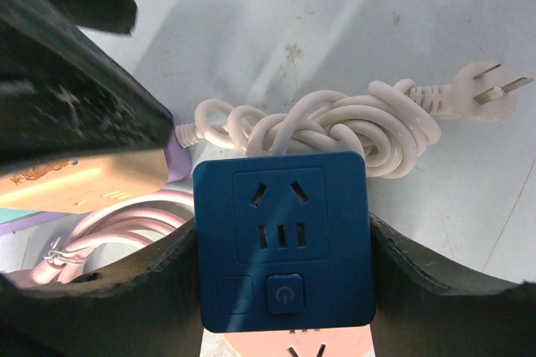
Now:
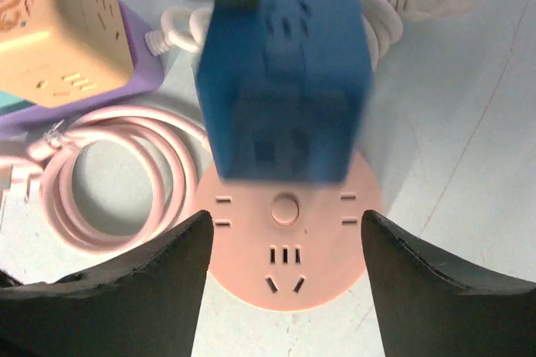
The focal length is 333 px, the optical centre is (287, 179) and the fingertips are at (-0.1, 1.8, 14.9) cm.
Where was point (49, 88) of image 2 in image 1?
[85, 203]
